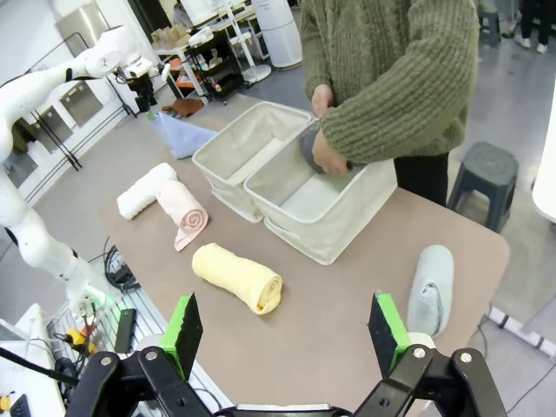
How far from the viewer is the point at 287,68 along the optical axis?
327.1cm

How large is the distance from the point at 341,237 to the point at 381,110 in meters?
0.276

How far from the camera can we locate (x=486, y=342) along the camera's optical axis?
1145 millimetres

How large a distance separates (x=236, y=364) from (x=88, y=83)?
4274mm

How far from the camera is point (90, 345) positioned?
85.3cm

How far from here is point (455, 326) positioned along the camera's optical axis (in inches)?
19.15

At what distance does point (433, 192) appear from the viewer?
81.0cm

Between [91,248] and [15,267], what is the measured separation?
1588 mm

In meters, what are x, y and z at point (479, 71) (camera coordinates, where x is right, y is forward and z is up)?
(1.883, 2.306, 1.347)

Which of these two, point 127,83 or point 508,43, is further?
point 508,43

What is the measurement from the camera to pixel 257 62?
347.9 cm

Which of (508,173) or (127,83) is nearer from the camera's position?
(127,83)

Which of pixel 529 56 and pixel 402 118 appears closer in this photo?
pixel 402 118

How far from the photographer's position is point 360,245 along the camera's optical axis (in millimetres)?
656

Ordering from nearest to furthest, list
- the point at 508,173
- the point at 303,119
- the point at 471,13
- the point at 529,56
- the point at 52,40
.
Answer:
the point at 471,13
the point at 303,119
the point at 508,173
the point at 529,56
the point at 52,40

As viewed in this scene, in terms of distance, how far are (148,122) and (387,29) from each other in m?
3.600

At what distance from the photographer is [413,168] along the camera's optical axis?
76.2 centimetres

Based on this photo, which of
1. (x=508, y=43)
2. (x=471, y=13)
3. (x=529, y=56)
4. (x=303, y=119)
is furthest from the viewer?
(x=508, y=43)

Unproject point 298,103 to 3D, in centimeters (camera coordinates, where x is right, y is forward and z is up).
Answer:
(17.9, 274.4, 101.6)

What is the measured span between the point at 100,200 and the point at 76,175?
41.28 inches

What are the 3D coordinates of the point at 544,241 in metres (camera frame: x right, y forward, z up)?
(1.458, 1.286, -0.139)

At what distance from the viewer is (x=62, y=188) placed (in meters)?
3.324

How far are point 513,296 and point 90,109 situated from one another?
4.769 m
